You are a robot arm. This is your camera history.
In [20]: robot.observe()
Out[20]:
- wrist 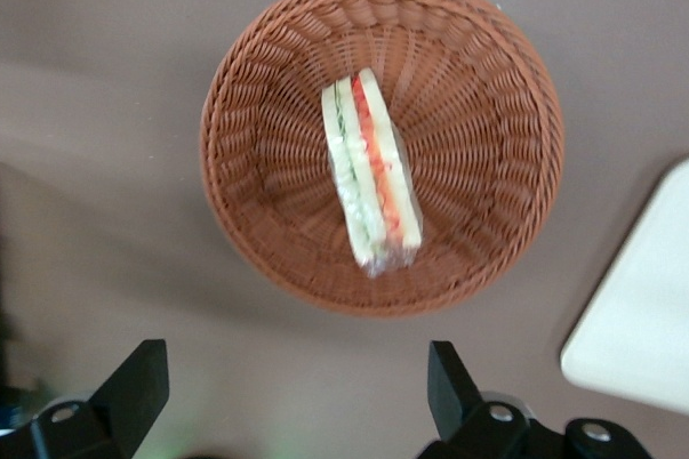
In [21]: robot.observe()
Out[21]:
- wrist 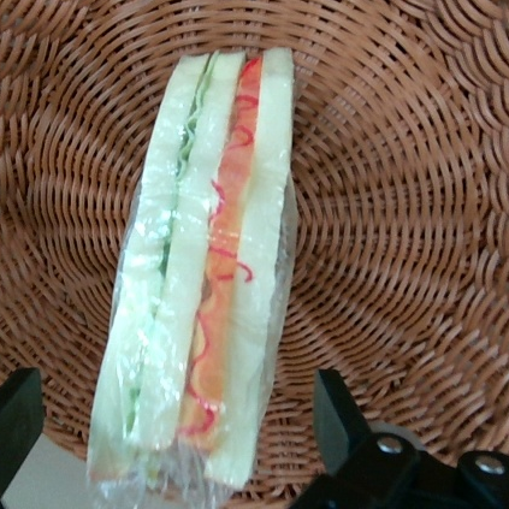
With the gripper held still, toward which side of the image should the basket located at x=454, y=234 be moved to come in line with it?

left

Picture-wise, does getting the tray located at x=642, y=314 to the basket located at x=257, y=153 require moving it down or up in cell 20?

up

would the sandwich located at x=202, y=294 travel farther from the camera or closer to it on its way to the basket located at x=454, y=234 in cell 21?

farther

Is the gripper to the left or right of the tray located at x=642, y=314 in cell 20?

left

